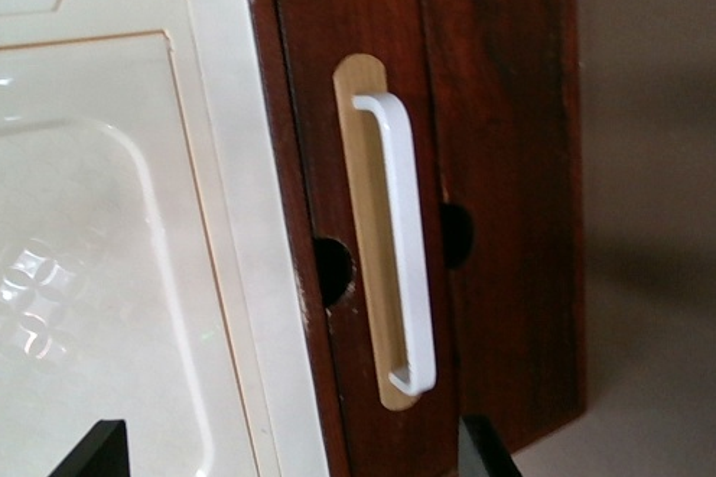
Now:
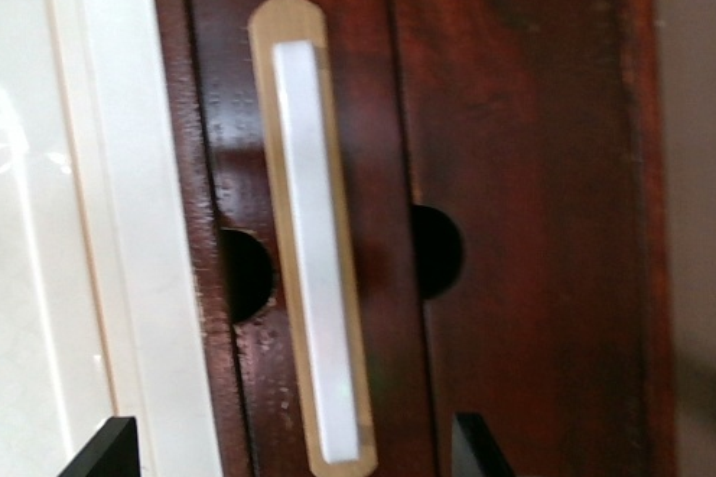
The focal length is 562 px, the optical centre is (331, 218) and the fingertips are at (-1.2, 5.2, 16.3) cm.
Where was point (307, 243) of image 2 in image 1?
[404, 246]
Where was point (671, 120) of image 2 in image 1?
[589, 130]
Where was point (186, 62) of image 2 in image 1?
[288, 111]
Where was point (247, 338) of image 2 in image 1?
[335, 318]
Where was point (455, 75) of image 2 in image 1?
[467, 108]
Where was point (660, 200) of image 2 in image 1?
[579, 181]
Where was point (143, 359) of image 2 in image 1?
[260, 348]
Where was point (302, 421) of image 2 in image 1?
[375, 371]
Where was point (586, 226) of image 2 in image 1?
[542, 205]
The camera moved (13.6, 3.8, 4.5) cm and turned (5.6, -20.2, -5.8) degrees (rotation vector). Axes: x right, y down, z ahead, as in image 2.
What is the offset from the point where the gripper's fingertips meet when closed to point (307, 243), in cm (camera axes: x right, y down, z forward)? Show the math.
Same point in image 1: (404, 246)
Lens distortion: small
With the camera's turn undone = (404, 246) rotated by (-5.6, 20.2, 5.8) degrees = (620, 328)
Shift in x = 620 - 307 = 313 px
Pixels from centre = 620 - 331 = 289 px
Depth = (focal length * move right - pixels from centre * move ahead) / shift = (562 * 13.6 - 289 * 4.5) / 313 = (7643.2 - 1300.5) / 313 = 6342.7 / 313 = 20.3 cm
Right of the camera = (x - centre x) * depth / focal length = (307 - 331) * 20.3 / 562 = -0.9 cm
Down from the camera = (y - centre y) * depth / focal length = (243 - 218) * 20.3 / 562 = 0.9 cm
Offset = (right, down, depth) - fingertips = (-0.9, 0.9, 20.3) - (-1.2, 5.2, 16.3) = (0.3, -4.3, 4.0) cm
Is that point where the fingertips would close? no
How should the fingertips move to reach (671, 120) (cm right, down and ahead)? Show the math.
Same point in image 1: (589, 130)
Lens distortion: small
With the camera's turn undone = (589, 130) rotated by (-5.6, 20.2, 5.8) degrees = (893, 215)
Shift in x = 893 - 671 = 222 px
Pixels from centre = 893 - 331 = 562 px
Depth = (focal length * move right - pixels from centre * move ahead) / shift = (562 * 13.6 - 562 * 4.5) / 222 = (7643.2 - 2529) / 222 = 5114.2 / 222 = 23.0 cm
Right of the camera: about 14.1 cm
Down from the camera: about -4.1 cm
Offset = (right, down, depth) - fingertips = (14.1, -4.1, 23.0) - (-1.2, 5.2, 16.3) = (15.3, -9.3, 6.7) cm
Is that point where the fingertips would close? no
